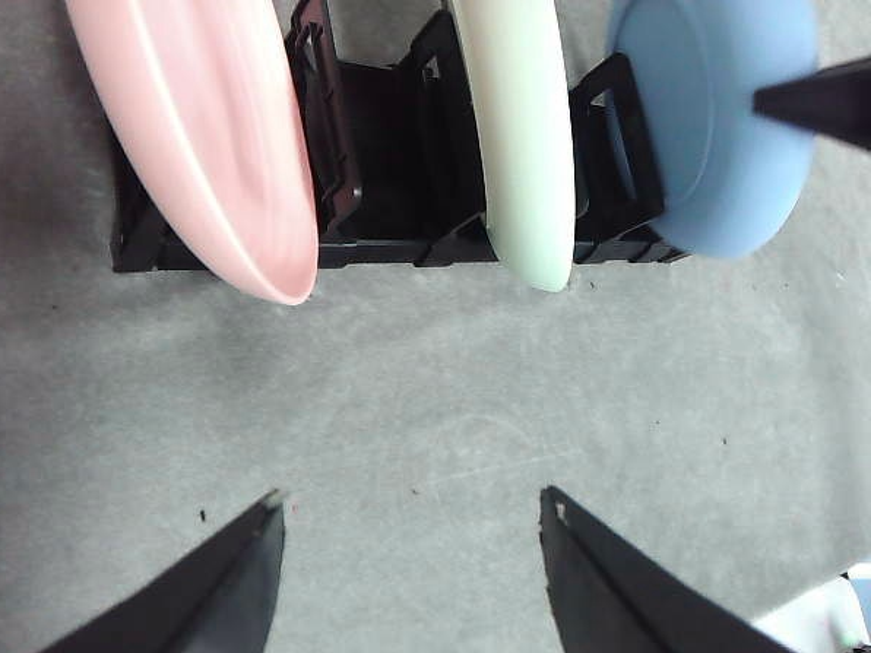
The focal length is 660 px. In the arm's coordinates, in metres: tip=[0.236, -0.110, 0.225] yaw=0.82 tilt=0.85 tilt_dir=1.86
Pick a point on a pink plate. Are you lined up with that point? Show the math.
Pink plate: pixel (243, 178)
Going straight down, the gripper lands at: (184, 559)
Error right in the image ≈ -0.005 m (measured parallel to the ground, though from here the point appears right of the landing spot)
Error up in the image ≈ 0.154 m
Image right, in the arm's axes = (cos(yaw), sin(yaw)) = (cos(0.82), sin(0.82)) = (0.682, 0.731)
Image up, in the arm's axes = (-sin(yaw), cos(yaw)) = (-0.731, 0.682)
Move = error right × image right + error up × image up = -0.005 × (0.682, 0.731) + 0.154 × (-0.731, 0.682) = (-0.116, 0.101) m
Target = tip + move = (0.236, -0.110) + (-0.116, 0.101) = (0.120, -0.009) m
Length of the move = √((-0.116)² + 0.101²) = 0.154 m
Lined up (within 0.02 m)? 0.154 ≥ 0.02, so no
